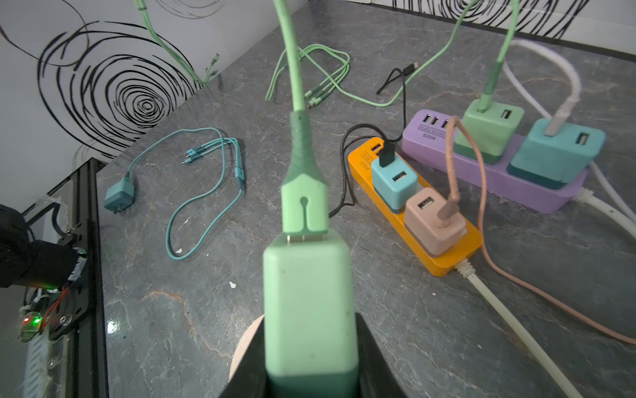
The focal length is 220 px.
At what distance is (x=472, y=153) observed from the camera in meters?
0.22

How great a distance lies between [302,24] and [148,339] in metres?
0.65

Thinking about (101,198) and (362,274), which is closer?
(362,274)

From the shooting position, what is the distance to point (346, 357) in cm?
6.0

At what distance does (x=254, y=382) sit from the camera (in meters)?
0.06

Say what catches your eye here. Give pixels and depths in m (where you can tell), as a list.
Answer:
- green cable (292, 68)
- round peach socket (246, 345)
- plug (306, 293): 0.060 m
- orange power strip (447, 262): 0.194 m
- purple power strip (516, 186): 0.212 m

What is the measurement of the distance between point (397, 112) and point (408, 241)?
0.19 meters

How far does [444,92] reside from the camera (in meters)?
0.32

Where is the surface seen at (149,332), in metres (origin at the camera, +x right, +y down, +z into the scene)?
(-0.212, 0.165, 0.291)

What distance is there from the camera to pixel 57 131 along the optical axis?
0.51 meters

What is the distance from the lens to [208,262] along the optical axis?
31.2cm

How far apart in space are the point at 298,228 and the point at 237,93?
50.7 centimetres

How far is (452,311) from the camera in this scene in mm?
202

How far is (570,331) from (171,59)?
787 millimetres

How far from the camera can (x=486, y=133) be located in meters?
0.20

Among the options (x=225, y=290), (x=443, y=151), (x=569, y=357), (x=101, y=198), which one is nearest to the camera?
(x=569, y=357)

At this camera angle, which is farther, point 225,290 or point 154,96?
point 154,96

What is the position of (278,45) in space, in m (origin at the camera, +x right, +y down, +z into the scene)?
(-0.077, -0.340, 0.533)
